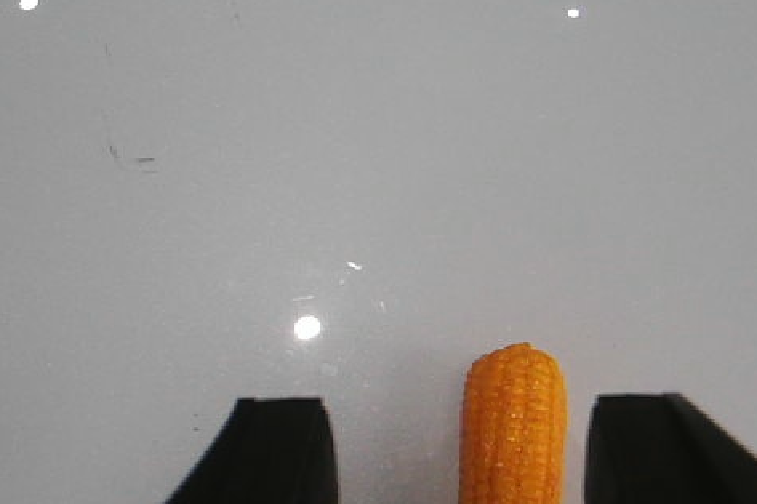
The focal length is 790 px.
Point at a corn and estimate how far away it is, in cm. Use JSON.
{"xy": [516, 400], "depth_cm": 31.8}
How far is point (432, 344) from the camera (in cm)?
38.4
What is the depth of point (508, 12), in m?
0.535
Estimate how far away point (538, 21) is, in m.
0.529
